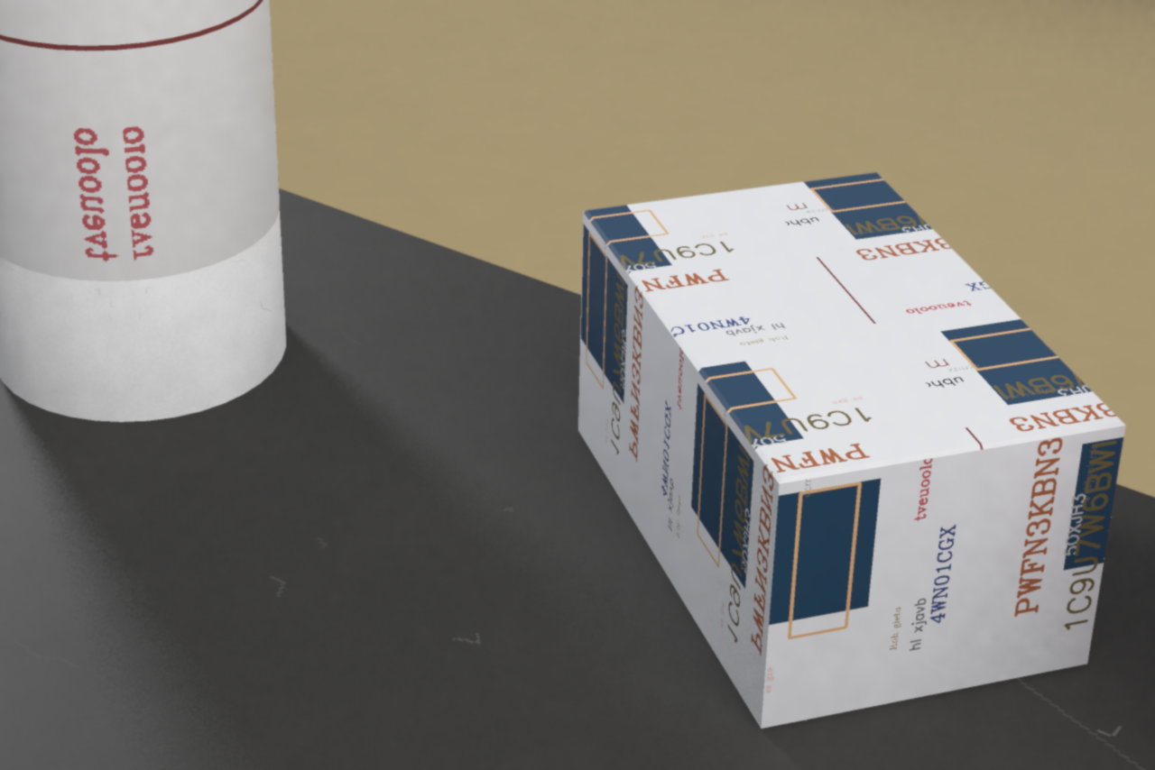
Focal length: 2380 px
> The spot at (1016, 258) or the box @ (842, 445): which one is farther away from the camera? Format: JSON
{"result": "spot at (1016, 258)"}
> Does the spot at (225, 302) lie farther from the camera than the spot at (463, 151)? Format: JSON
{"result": false}
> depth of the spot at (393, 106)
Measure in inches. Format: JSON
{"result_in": 115.1}
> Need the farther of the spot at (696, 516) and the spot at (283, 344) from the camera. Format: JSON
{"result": "spot at (283, 344)"}
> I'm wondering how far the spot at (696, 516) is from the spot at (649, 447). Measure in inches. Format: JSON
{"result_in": 1.2}
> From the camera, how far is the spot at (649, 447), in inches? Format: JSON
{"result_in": 21.3}
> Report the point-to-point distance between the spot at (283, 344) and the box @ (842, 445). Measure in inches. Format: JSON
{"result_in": 7.9}
